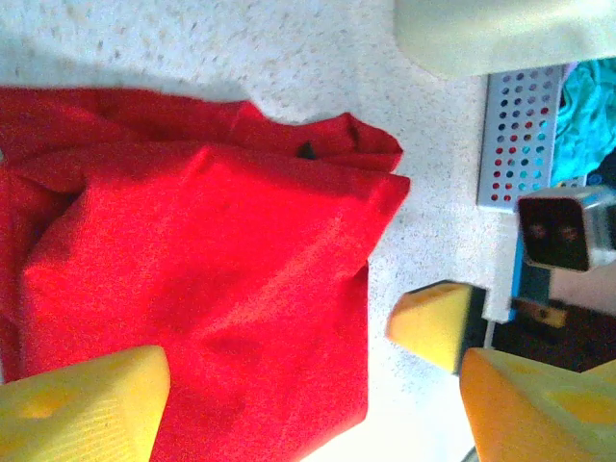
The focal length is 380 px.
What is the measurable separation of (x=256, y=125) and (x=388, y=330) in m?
0.145

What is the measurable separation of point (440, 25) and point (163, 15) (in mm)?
217

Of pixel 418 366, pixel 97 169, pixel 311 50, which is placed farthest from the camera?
pixel 418 366

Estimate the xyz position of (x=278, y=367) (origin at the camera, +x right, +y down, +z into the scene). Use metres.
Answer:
(-0.018, 0.083, 0.226)

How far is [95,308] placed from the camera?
149mm

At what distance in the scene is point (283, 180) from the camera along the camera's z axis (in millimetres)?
187

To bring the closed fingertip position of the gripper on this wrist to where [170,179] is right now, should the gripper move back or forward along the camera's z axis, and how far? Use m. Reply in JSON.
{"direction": "forward", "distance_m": 0.051}

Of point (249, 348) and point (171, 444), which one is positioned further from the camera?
point (249, 348)

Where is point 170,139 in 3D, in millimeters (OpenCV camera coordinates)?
(-65, -43, 177)

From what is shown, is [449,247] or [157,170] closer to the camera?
[157,170]

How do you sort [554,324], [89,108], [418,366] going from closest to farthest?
[89,108]
[554,324]
[418,366]

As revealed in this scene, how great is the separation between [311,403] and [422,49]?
29.7 centimetres

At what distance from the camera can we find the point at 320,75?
26.2 cm

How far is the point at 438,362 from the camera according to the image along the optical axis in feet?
0.774

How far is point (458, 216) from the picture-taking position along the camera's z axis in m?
0.454

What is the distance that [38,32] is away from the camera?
0.486 ft

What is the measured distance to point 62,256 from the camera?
13.0 centimetres

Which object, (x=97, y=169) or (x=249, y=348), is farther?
(x=249, y=348)

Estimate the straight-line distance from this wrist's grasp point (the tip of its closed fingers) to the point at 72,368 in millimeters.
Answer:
53

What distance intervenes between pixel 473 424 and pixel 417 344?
0.480 ft

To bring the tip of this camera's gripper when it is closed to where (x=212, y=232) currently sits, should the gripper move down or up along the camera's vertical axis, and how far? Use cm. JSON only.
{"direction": "up", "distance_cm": 3.3}

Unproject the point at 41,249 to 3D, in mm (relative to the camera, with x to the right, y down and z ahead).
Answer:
(-93, 7, 130)

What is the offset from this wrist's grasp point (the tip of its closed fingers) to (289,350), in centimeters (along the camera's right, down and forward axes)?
(-1.3, 4.1, 14.2)

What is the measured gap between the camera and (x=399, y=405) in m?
0.402

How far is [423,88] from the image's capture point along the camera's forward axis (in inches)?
14.32

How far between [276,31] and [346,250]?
14.5 cm
